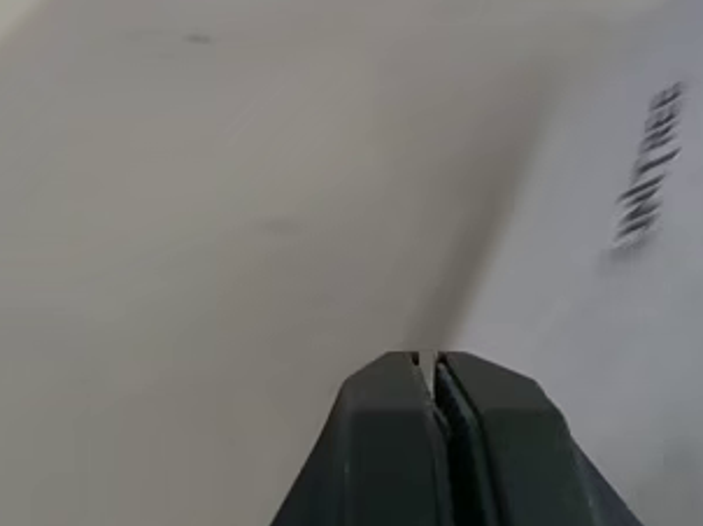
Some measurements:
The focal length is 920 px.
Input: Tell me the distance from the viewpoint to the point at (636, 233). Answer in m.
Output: approximately 0.14 m
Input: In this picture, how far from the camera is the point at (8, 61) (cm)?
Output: approximately 32 cm
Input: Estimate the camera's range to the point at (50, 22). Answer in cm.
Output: approximately 35 cm
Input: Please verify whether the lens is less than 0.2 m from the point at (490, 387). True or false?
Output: true
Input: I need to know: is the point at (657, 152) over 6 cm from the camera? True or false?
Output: true
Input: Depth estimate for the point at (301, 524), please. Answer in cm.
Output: approximately 7 cm
